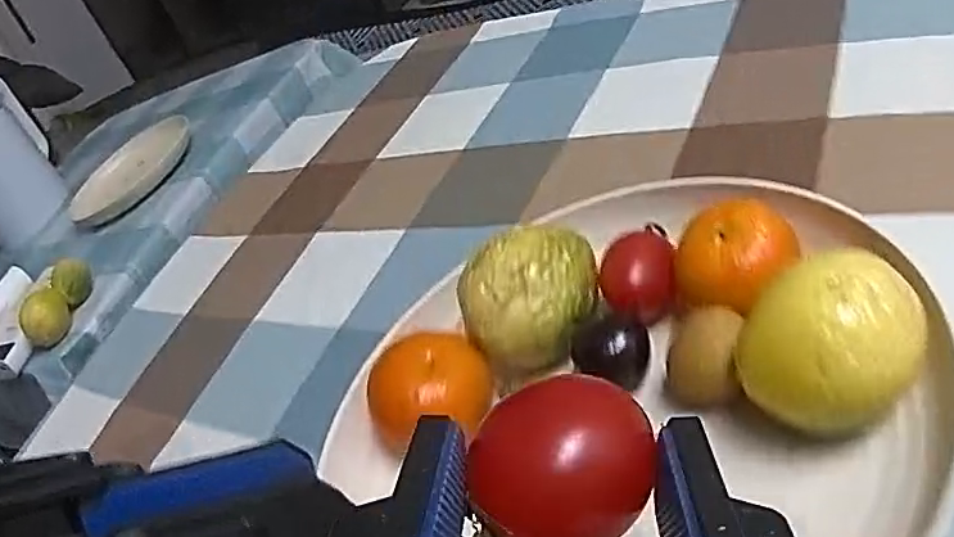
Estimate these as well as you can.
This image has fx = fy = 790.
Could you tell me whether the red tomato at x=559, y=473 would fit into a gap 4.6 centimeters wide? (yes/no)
yes
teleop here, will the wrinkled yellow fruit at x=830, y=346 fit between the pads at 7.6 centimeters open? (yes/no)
yes
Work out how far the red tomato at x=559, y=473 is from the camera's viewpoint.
I'd estimate 11.9 centimeters.
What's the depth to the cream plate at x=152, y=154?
The depth is 105.6 centimeters.
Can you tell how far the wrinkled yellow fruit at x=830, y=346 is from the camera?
22.2 centimeters from the camera.
